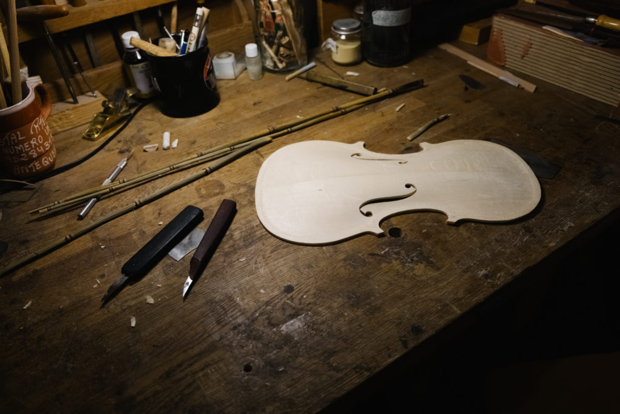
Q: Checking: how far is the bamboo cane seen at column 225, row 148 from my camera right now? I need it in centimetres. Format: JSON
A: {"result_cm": 71.3}
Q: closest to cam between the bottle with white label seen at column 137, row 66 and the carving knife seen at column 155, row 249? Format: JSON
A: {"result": "carving knife"}
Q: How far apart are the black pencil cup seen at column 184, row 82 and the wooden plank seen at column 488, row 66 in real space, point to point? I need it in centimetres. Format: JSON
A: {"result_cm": 49.0}
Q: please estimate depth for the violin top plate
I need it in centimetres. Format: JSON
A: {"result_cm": 61.7}
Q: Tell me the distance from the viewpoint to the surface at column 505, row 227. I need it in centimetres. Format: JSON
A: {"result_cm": 58.6}
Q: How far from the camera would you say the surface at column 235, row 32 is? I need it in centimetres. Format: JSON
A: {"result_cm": 89.2}
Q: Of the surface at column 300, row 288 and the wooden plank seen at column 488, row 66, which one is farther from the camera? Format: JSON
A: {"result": "wooden plank seen at column 488, row 66"}
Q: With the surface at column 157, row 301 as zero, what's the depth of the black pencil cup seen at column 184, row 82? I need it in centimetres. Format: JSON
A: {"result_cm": 20.8}
